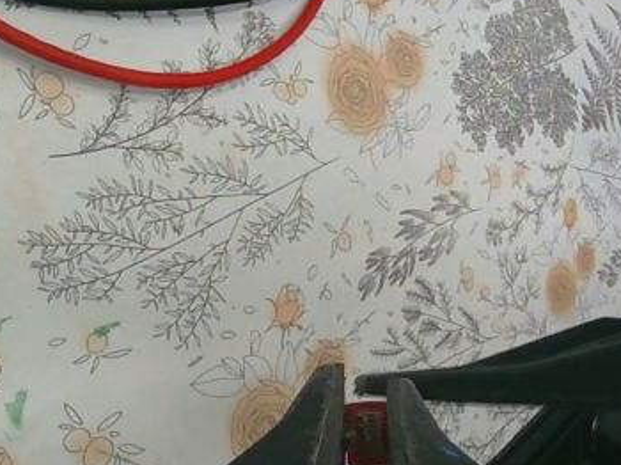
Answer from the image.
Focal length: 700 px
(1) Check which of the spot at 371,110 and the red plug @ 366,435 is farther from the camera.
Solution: the spot at 371,110
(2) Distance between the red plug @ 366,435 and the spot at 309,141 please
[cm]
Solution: 21.7 cm
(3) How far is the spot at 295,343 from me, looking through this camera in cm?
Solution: 32.4 cm
